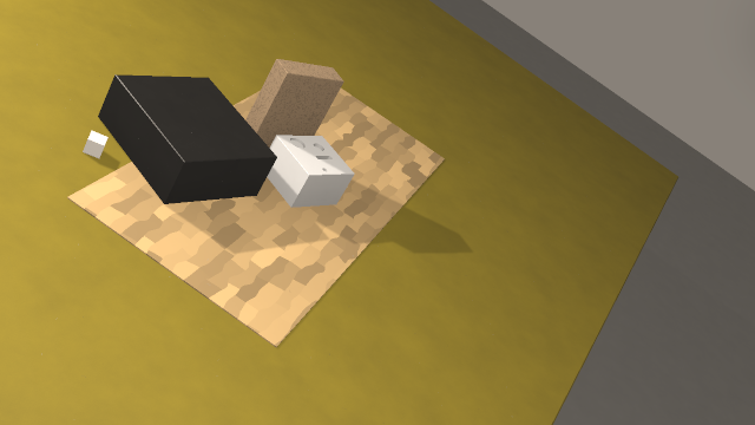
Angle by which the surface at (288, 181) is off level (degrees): 90
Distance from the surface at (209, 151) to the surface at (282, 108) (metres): 0.145
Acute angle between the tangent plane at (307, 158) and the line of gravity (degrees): 90
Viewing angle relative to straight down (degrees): 61
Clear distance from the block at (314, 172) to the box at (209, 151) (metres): 0.038
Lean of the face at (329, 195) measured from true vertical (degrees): 0
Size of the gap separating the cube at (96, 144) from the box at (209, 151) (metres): 0.023
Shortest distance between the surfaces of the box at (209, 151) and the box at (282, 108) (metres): 0.026
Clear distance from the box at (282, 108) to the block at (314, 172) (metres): 0.007
